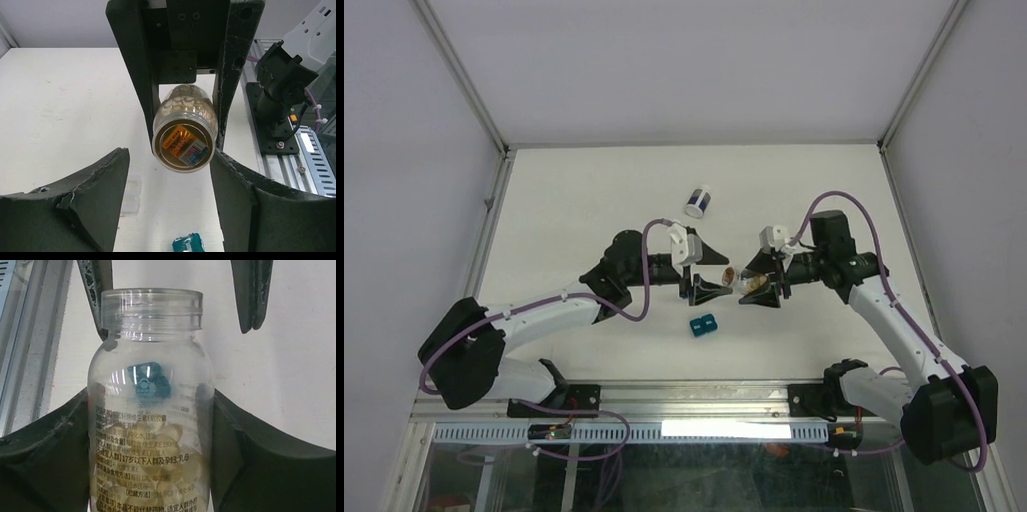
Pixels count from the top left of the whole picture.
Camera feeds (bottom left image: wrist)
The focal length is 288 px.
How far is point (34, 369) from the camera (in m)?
0.36
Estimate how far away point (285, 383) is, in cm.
33.3
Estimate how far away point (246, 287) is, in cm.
12.2
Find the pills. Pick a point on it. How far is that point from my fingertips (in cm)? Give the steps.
Where the fingertips would meet: at (151, 390), depth ~ 14.9 cm
Pills: at (153, 487), depth ~ 9.5 cm
Ahead = object depth - fingertip depth = 9.5 - 14.9 = -5.4 cm
Right of the fingertips ~ 0.1 cm
Down from the fingertips ~ 2.6 cm
Total distance = sqrt(ahead**2 + right**2 + down**2) = sqrt((-5.4)**2 + 0.1**2 + 2.6**2) = 6.0 cm
